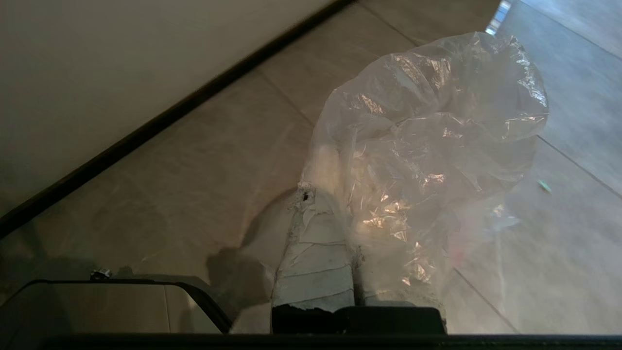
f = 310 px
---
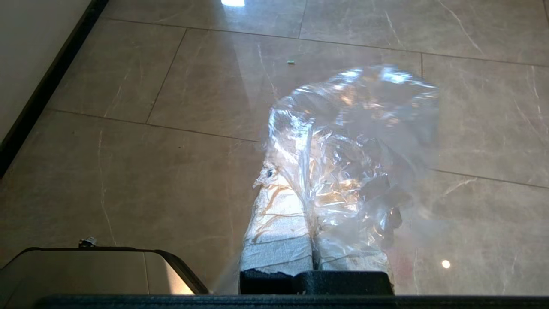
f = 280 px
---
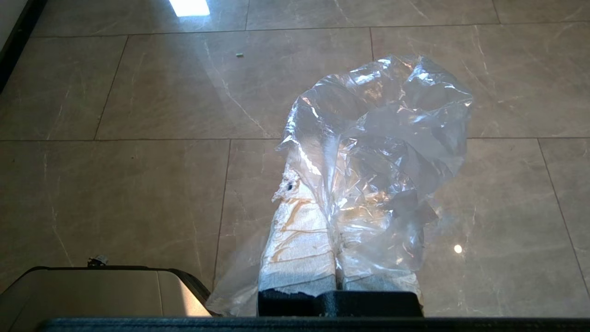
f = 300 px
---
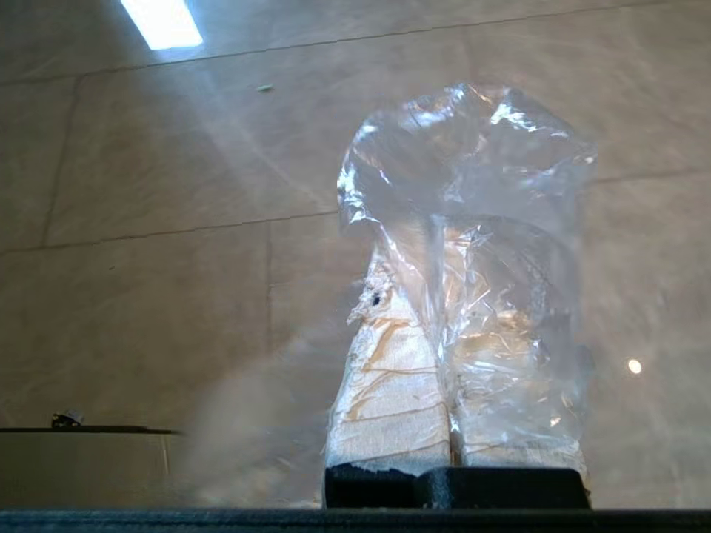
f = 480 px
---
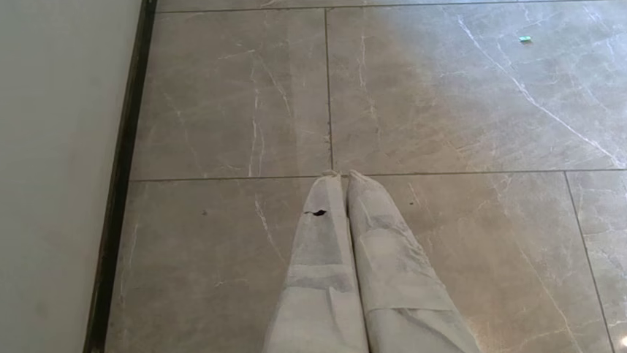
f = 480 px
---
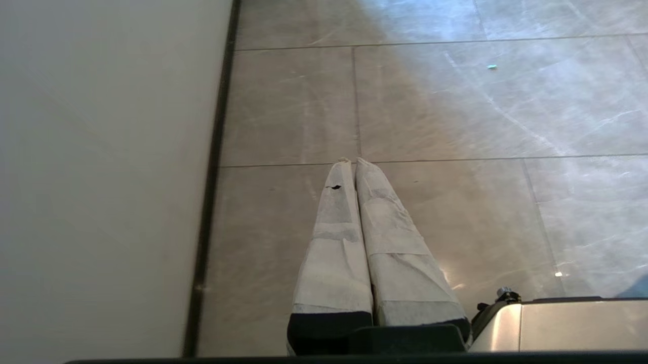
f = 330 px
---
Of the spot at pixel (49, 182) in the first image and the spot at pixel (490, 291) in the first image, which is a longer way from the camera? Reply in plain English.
In terms of distance to the camera, between the spot at pixel (49, 182) in the first image and the spot at pixel (490, 291) in the first image the larger belongs to the spot at pixel (49, 182) in the first image.
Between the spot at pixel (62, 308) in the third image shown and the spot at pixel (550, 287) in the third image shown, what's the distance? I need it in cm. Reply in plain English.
Measured point to point, the spot at pixel (62, 308) in the third image shown and the spot at pixel (550, 287) in the third image shown are 90.5cm apart.
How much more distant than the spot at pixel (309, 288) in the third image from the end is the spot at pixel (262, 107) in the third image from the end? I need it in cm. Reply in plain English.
The front-to-back separation from the spot at pixel (309, 288) in the third image from the end back to the spot at pixel (262, 107) in the third image from the end is 16.3cm.
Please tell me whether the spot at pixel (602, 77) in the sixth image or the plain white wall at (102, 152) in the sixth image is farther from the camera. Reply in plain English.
Given the spot at pixel (602, 77) in the sixth image and the plain white wall at (102, 152) in the sixth image, the farther one from the lens is the spot at pixel (602, 77) in the sixth image.
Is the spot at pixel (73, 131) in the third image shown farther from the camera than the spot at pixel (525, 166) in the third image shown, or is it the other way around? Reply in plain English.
Measured from the camera, the farther of the spot at pixel (73, 131) in the third image shown and the spot at pixel (525, 166) in the third image shown is the spot at pixel (73, 131) in the third image shown.
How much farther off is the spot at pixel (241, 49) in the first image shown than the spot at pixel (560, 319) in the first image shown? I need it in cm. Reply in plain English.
From the camera, the spot at pixel (241, 49) in the first image shown is more distant than the spot at pixel (560, 319) in the first image shown by 24.5cm.
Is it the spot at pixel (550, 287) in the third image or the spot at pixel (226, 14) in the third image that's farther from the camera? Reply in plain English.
Of the spot at pixel (550, 287) in the third image and the spot at pixel (226, 14) in the third image, the more distant from the viewpoint is the spot at pixel (226, 14) in the third image.
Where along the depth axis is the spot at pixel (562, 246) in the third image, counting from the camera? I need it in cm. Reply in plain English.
The z-distance from the camera to the spot at pixel (562, 246) in the third image is 66.1cm.
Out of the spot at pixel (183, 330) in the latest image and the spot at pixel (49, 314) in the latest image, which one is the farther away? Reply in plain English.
Between the spot at pixel (183, 330) in the latest image and the spot at pixel (49, 314) in the latest image, the one lying at greater depth is the spot at pixel (183, 330) in the latest image.
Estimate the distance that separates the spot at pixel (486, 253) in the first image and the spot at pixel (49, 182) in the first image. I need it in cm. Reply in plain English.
As the crow flies, the spot at pixel (486, 253) in the first image to the spot at pixel (49, 182) in the first image is 105.9cm.
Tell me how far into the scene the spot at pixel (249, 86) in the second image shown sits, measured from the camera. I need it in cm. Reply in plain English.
From the lens, the spot at pixel (249, 86) in the second image shown is about 86.5cm away.
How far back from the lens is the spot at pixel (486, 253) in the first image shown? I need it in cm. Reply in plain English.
The image puts the spot at pixel (486, 253) in the first image shown at a depth of 68.0cm.
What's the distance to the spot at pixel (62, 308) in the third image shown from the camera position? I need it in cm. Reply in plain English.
The spot at pixel (62, 308) in the third image shown sits 40.4cm from the camera.
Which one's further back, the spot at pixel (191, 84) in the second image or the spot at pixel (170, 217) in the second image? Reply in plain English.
Between the spot at pixel (191, 84) in the second image and the spot at pixel (170, 217) in the second image, the more distant from the lens is the spot at pixel (191, 84) in the second image.
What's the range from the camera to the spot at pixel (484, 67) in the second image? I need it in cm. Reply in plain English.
The spot at pixel (484, 67) in the second image lies at roughly 84.8cm from the camera.
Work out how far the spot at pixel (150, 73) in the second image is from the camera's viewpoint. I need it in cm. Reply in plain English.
The spot at pixel (150, 73) in the second image appears at a camera distance of 90.6cm.
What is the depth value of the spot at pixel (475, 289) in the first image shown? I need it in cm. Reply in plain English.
From the lens, the spot at pixel (475, 289) in the first image shown is about 65.3cm away.
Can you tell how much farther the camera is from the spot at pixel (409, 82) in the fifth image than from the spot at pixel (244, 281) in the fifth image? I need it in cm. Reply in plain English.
The extra depth of the spot at pixel (409, 82) in the fifth image over the spot at pixel (244, 281) in the fifth image is 19.0cm.
